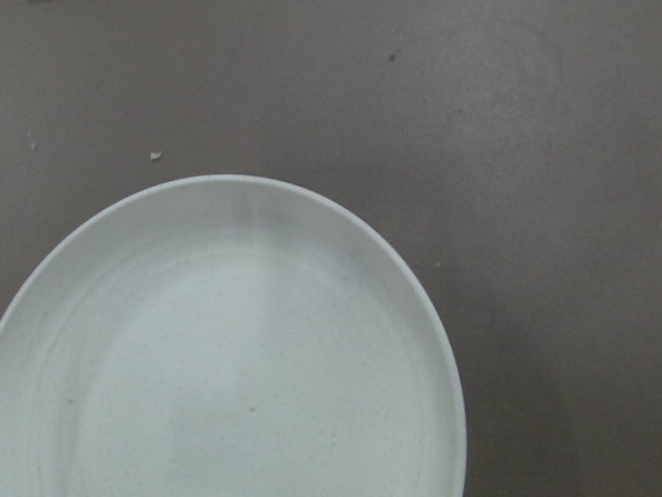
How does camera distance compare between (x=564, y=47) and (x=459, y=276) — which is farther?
(x=564, y=47)

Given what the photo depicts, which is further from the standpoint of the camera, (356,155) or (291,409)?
(356,155)

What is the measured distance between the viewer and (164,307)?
23.3 centimetres

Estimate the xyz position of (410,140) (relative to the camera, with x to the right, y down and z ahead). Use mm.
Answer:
(38, -51, 245)

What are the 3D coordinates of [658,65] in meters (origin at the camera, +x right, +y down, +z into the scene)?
(0.145, -0.081, 0.230)

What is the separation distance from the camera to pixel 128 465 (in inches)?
8.52

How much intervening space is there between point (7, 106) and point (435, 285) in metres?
0.275

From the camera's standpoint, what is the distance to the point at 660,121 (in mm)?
222

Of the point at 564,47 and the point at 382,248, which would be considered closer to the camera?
the point at 382,248

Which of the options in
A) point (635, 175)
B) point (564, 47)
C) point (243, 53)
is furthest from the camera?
point (243, 53)

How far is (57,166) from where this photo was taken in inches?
11.32

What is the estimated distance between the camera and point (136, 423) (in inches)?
8.73

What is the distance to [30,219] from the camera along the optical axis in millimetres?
281

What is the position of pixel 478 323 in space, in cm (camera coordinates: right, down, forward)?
(6.1, 3.1, 21.3)

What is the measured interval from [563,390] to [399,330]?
0.068 meters

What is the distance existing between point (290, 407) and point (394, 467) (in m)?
0.047

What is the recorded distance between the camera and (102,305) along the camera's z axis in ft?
0.755

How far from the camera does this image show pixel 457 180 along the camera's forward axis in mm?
234

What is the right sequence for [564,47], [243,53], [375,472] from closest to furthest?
[375,472]
[564,47]
[243,53]

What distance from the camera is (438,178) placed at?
236mm

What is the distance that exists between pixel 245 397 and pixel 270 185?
0.291 feet

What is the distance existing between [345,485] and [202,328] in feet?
0.291

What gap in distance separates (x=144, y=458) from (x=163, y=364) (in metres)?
0.039
